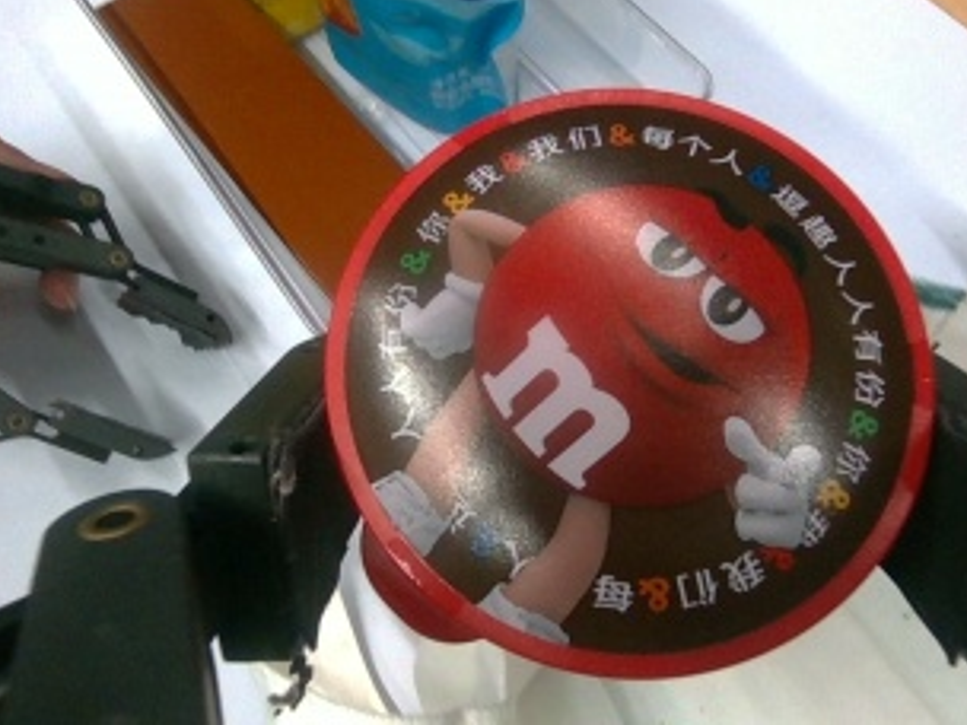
The breadth of the tin is about 66mm.
The distance from the camera to the tin is 78mm.
